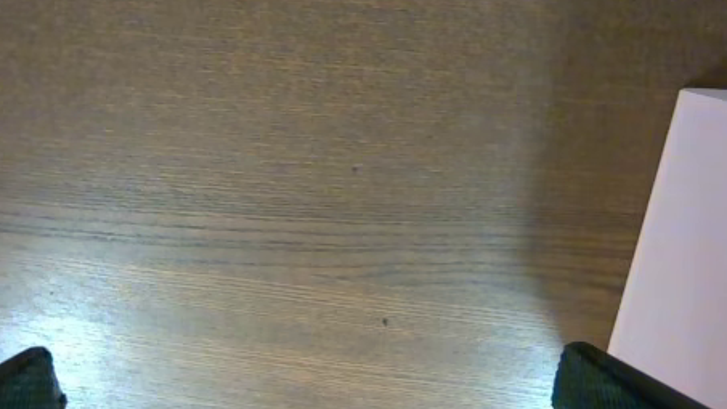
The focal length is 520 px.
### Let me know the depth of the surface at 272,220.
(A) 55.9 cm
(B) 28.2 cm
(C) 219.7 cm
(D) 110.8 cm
(B) 28.2 cm

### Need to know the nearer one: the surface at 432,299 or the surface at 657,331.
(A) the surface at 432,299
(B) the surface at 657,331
(B) the surface at 657,331

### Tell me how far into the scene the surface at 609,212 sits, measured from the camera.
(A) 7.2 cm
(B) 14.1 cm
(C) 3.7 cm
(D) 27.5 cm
(D) 27.5 cm

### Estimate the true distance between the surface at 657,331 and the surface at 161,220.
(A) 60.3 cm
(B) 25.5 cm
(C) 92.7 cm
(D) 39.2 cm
(B) 25.5 cm

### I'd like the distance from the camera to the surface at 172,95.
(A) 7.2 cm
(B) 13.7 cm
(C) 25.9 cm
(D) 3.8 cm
(C) 25.9 cm

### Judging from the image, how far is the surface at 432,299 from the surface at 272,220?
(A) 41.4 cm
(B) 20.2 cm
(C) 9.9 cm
(C) 9.9 cm

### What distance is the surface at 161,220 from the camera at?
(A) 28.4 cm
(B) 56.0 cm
(A) 28.4 cm

